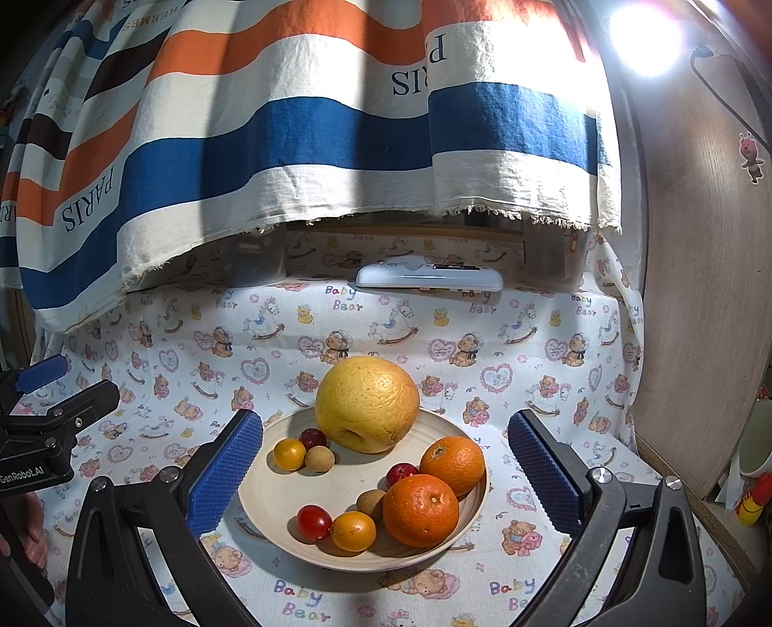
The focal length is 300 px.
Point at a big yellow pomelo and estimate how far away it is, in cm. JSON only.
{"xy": [365, 399], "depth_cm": 22.2}
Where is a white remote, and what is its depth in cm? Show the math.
Pixel: (411, 273)
Edges: (359, 270), (501, 275)
Apparent span = sqrt((501 - 359)**2 + (275 - 270)**2) = 142 px
Real span ~ 13.7 cm
Distance = focal length * real span / apparent span = 300 * 13.7 / 142 = 28.9 cm
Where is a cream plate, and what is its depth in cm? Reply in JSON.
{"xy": [271, 495], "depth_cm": 19.2}
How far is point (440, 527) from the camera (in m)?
0.14
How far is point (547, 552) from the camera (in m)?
0.14
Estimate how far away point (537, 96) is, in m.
0.17
